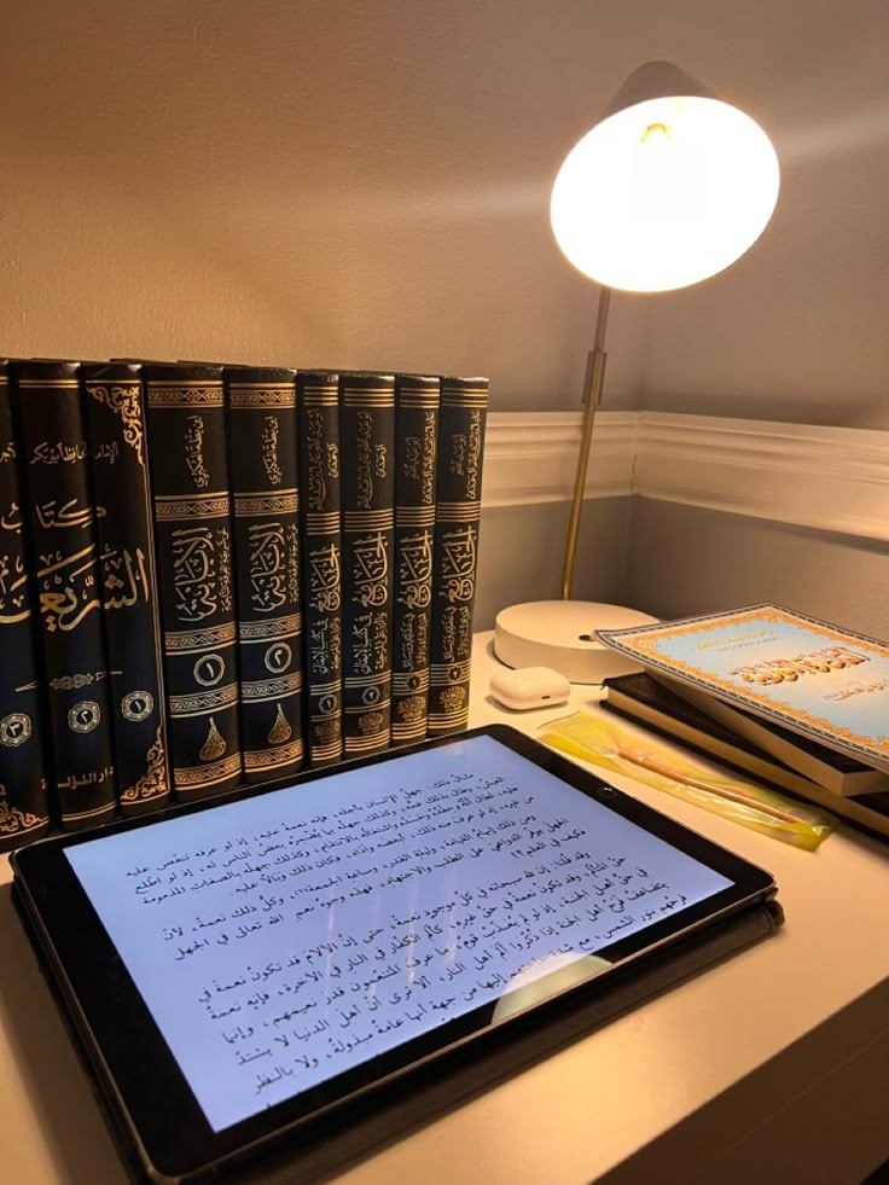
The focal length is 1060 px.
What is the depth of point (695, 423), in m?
0.810
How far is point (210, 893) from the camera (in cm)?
43.5
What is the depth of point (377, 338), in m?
0.689
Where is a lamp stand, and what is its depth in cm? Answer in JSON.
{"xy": [567, 616], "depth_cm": 75.2}
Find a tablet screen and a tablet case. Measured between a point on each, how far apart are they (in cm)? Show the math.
Tablet screen: at (370, 913), depth: about 42.7 cm
Tablet case: at (453, 1068), depth: about 36.9 cm
Gap across the image: about 4.9 cm
Depth gap = 42.7 - 36.9 = 5.8 cm
Straight-line distance = sqrt(gap across the image^2 + depth gap^2) = sqrt(4.9^2 + 5.8^2) = 7.6 cm
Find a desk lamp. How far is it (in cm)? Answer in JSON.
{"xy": [639, 240], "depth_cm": 63.1}
